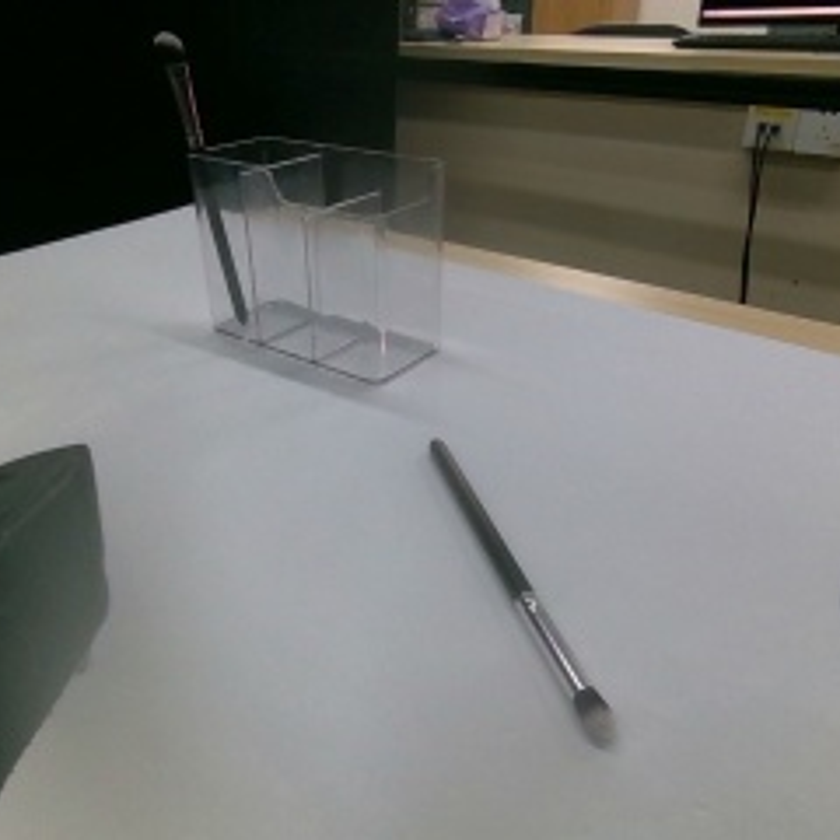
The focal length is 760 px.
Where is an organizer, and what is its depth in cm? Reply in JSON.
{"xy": [320, 215], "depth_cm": 35.4}
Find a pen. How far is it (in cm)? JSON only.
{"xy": [593, 712], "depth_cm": 20.2}
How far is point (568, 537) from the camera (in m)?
0.274
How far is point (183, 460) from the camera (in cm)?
32.3
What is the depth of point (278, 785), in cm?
19.0
